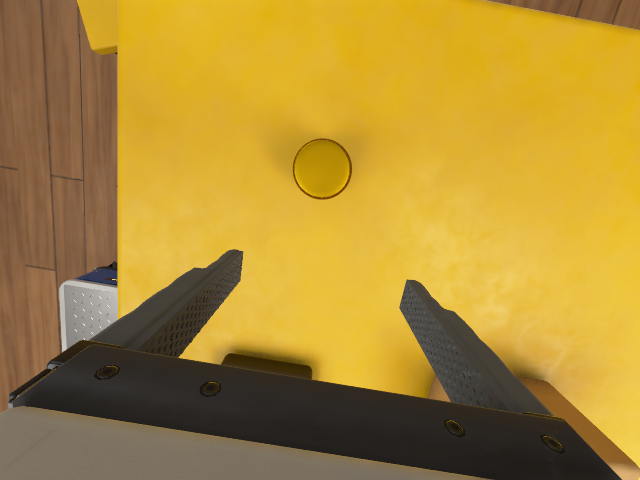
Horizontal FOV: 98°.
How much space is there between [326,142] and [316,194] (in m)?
0.053

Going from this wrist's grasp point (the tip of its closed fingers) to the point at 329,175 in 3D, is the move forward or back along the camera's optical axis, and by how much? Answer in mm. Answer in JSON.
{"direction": "forward", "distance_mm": 78}

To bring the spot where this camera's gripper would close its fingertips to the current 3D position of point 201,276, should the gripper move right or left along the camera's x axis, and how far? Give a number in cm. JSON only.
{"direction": "left", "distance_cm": 6.5}

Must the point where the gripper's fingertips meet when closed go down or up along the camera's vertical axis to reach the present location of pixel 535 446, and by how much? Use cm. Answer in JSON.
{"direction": "down", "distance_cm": 1.8}

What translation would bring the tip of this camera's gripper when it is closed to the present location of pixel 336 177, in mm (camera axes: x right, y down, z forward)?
(15, -94, 79)

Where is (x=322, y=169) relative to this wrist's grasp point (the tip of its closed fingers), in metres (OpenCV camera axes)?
(0.000, -0.102, 0.077)

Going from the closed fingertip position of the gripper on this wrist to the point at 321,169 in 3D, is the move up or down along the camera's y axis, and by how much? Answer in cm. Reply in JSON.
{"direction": "up", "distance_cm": 10.2}

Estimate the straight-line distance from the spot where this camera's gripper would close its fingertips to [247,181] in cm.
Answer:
22.6

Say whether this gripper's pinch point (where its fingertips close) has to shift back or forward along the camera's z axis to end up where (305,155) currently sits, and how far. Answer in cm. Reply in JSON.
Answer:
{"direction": "forward", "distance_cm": 7.4}

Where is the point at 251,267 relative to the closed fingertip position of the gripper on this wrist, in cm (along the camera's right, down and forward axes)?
(-10.2, 1.0, 19.8)

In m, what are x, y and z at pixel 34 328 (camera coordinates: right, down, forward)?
(-1.296, 0.402, 1.253)

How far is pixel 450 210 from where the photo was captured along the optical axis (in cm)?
38.0

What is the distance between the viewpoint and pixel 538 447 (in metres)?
0.064

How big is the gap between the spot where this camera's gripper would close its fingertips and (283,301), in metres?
0.226

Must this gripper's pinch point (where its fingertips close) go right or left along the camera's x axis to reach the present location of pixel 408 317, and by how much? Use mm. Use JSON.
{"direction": "right", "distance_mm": 58}

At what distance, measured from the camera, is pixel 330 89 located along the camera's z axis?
348 mm

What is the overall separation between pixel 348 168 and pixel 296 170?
53mm

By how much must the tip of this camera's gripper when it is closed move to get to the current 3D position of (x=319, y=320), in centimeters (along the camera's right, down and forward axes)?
(-0.3, 9.3, 21.6)

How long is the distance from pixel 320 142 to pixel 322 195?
0.053 m

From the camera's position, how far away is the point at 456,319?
0.149 meters
